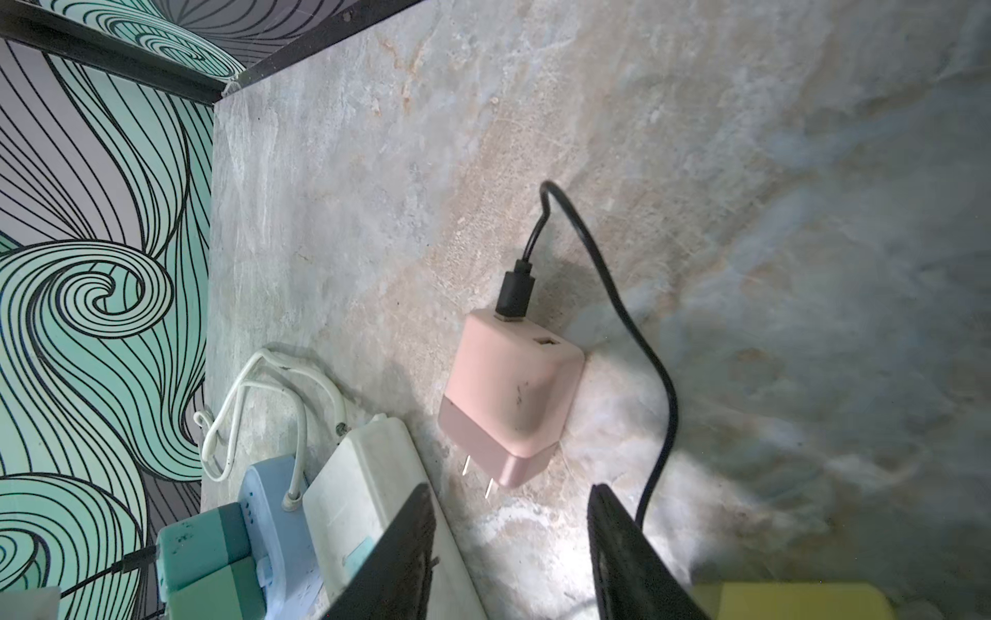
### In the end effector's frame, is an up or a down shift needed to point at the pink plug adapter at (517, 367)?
You'd move up.

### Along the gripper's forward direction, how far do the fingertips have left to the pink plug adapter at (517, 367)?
I'd say 2.8 cm.

